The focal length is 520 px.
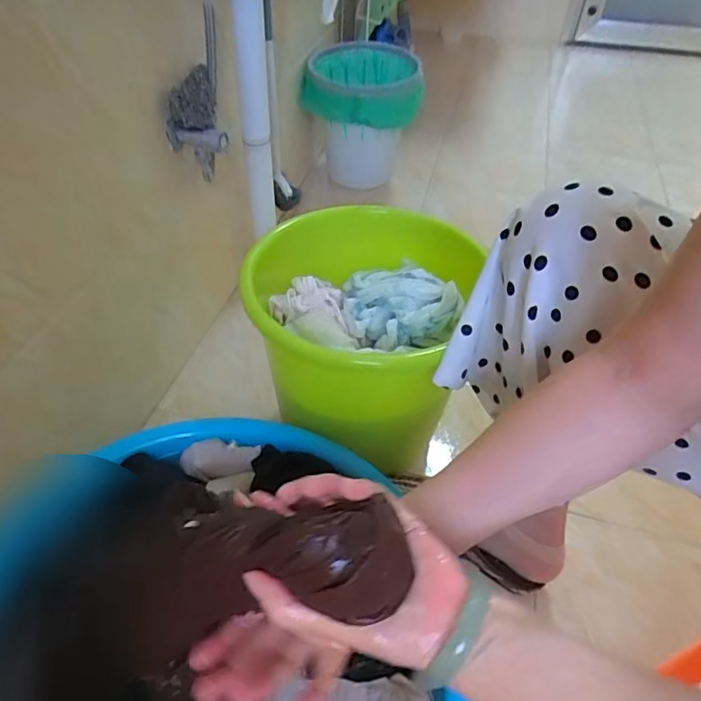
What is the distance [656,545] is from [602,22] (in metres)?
2.170

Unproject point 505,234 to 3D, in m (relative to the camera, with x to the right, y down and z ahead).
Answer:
(0.142, -0.106, 0.491)

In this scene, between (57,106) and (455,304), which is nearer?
(57,106)

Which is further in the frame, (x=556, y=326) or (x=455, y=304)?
(x=455, y=304)

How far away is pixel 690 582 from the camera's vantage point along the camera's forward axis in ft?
2.313

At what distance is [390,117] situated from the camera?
1.245m

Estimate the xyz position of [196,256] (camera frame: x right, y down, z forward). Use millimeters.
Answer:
(-255, -154, 857)

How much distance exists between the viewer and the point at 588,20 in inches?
84.29

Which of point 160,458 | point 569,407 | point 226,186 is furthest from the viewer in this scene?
point 226,186

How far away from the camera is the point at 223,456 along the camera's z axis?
24.02 inches

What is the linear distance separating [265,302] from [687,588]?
0.690 m

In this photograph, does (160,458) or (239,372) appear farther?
(239,372)

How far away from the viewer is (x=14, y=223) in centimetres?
50.7

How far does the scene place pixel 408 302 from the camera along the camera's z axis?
678 mm

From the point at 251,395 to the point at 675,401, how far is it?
0.673 meters

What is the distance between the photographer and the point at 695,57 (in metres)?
2.106

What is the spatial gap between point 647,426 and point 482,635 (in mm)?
171

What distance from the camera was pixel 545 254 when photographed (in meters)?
0.438

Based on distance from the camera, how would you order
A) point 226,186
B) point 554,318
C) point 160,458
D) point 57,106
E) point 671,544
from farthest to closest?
point 226,186 > point 671,544 > point 160,458 > point 57,106 > point 554,318

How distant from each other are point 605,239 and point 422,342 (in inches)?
11.38

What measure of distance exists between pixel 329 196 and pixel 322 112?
205mm

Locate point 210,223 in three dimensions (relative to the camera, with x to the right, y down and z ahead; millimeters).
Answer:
(-236, -212, 879)

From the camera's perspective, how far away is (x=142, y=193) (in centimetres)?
69.0
